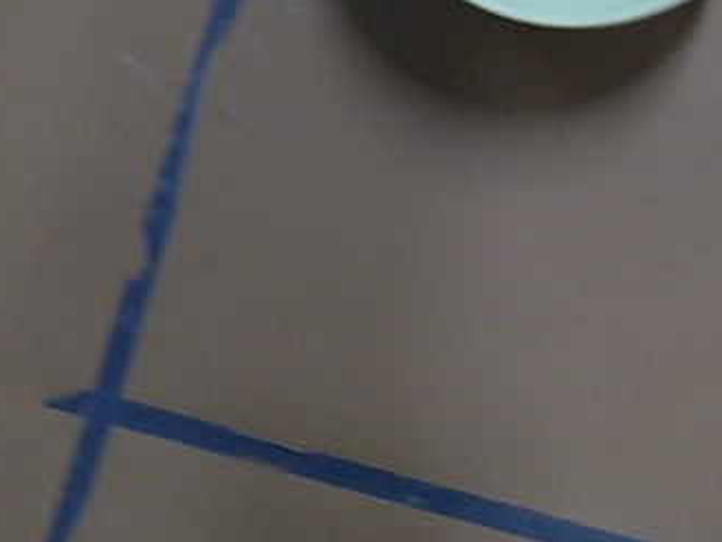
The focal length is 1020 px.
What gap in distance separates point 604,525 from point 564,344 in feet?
0.21

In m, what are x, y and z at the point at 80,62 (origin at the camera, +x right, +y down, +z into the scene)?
(-0.095, -0.071, 0.361)

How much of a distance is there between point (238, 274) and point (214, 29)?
0.277ft

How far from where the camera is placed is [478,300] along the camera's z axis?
34.9 centimetres

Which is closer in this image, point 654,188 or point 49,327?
point 654,188

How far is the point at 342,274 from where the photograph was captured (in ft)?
1.16

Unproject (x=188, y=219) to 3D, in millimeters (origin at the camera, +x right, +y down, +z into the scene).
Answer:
(-59, -18, 359)

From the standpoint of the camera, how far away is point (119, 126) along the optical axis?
14.19 inches

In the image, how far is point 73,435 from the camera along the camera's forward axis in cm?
36.5

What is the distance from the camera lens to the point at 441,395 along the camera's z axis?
0.35 meters

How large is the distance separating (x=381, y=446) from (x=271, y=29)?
148 mm

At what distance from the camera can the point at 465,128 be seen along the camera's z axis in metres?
0.35

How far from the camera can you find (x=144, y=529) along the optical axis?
363 mm

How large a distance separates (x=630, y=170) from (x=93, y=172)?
18.4 centimetres

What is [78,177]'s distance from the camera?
0.36m

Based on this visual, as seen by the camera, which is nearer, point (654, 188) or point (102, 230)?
point (654, 188)

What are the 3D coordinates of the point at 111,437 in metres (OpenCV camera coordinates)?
(-0.085, 0.057, 0.363)

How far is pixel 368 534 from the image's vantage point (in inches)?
13.96

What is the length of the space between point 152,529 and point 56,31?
174 millimetres

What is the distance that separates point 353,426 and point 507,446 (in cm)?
5.3
